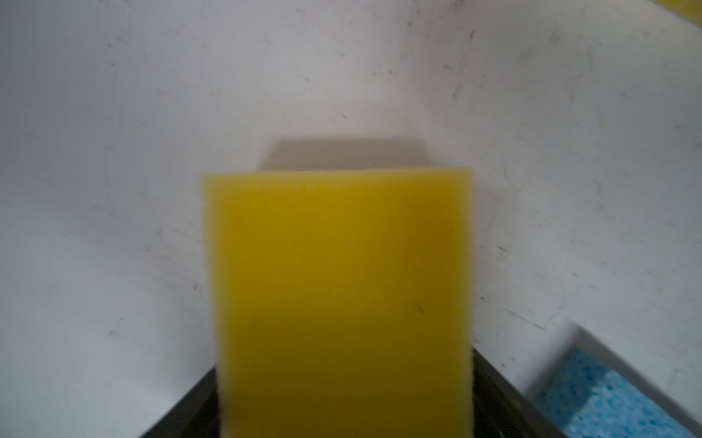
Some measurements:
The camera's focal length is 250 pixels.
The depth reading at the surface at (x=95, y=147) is 8.7 cm.
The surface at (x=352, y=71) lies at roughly 8.5 cm from the camera.
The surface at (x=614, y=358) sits 9.6 cm from the camera.
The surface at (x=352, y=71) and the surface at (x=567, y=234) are 9.6 cm apart.
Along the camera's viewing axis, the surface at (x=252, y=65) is 8.4 cm out.
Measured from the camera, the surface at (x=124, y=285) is 9.2 cm away.
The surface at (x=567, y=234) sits 9.1 cm from the camera.
